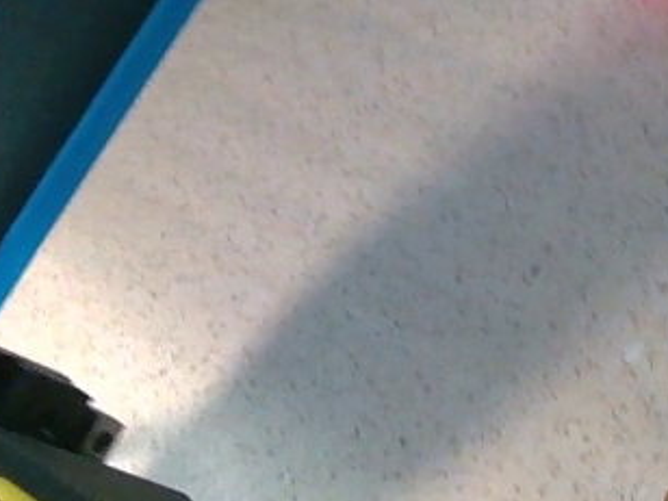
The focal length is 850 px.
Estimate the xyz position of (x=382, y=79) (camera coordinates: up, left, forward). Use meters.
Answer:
(0.107, -0.030, 0.528)

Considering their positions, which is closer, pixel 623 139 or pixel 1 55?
pixel 623 139

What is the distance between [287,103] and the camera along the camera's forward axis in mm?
572

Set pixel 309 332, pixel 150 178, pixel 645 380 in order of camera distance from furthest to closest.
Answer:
pixel 150 178, pixel 309 332, pixel 645 380

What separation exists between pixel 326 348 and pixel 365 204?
8.7cm

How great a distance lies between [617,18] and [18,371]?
0.365m

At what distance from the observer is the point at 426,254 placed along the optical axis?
0.456m

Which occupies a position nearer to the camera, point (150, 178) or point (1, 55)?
point (150, 178)

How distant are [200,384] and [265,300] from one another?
0.212 ft

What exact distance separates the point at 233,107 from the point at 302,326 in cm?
19.6

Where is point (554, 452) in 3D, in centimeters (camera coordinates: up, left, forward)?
(-8.7, -9.6, 37.4)

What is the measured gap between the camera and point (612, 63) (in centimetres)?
43.5

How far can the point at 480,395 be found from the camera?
1.329ft

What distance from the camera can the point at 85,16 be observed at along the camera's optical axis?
708 millimetres

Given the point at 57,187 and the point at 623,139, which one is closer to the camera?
the point at 623,139

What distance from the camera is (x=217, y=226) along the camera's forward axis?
22.16 inches

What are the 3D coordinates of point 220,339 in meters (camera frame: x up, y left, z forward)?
(-0.054, 0.070, 0.519)

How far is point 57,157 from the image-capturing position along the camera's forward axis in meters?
0.738

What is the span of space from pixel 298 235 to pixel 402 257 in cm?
7.9

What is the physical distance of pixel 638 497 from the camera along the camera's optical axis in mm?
347

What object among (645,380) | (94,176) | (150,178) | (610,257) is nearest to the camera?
(645,380)

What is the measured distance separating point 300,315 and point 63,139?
0.357 meters

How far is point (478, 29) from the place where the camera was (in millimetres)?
498
